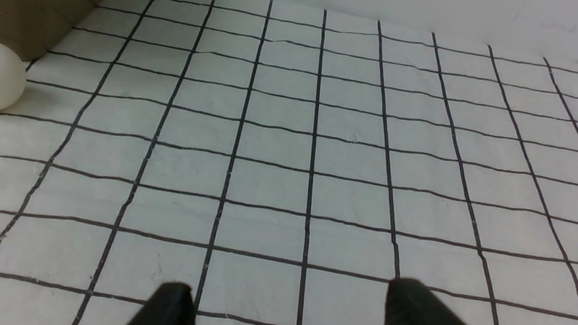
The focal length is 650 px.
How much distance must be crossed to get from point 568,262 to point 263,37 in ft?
0.91

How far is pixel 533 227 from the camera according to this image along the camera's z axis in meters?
0.39

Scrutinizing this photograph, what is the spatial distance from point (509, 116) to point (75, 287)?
1.093 ft

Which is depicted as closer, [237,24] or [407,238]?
[407,238]

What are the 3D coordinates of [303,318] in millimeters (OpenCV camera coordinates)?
(7, 72, 302)

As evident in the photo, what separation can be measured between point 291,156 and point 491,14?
0.864 feet

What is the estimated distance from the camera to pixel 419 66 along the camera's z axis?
524mm

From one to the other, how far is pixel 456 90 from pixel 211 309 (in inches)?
11.35

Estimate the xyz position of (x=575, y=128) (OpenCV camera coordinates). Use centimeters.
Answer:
(21.0, -2.5, 48.7)

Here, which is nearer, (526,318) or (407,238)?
(526,318)

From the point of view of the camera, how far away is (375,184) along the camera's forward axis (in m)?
0.39

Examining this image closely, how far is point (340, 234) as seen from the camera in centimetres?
35.1

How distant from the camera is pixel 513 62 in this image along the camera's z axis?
55.6 cm

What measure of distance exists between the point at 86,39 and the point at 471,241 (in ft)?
0.97

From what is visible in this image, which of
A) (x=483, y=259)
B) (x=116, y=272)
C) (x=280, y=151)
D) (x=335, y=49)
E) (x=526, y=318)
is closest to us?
(x=116, y=272)

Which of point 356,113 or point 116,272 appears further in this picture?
point 356,113

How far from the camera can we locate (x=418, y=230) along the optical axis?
1.200ft

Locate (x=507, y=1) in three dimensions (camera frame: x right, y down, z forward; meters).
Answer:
(0.182, -0.134, 0.552)

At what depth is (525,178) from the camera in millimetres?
424

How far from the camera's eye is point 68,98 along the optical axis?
406 mm

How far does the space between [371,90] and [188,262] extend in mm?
220

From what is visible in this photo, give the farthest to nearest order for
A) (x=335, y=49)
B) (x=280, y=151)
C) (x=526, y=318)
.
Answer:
(x=335, y=49), (x=280, y=151), (x=526, y=318)

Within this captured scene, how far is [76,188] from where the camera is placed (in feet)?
1.12
